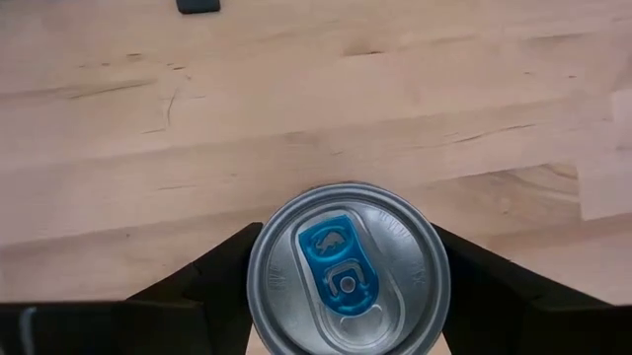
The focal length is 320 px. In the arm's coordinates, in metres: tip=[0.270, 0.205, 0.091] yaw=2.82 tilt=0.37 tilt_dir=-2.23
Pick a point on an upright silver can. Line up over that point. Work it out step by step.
Upright silver can: at (347, 268)
Going straight down, the gripper lands at: (344, 233)
Offset right in the picture ≈ -0.006 m
Offset up in the picture ≈ -0.003 m
Picture right, in the arm's axes = (cos(yaw), sin(yaw)) = (cos(2.82), sin(2.82)) = (-0.949, 0.316)
Picture up, in the arm's axes = (-sin(yaw), cos(yaw)) = (-0.316, -0.949)
Move = offset right · picture right + offset up · picture up = -0.006 · (-0.949, 0.316) + (-0.003) · (-0.316, -0.949) = (0.007, 0.001) m
New position = tip + move = (0.270, 0.205) + (0.007, 0.001) = (0.277, 0.206) m
Length of the move = √(0.007² + 0.001²) = 0.007 m
Lined up already (within 0.02 m)? 0.007 < 0.02, so yes
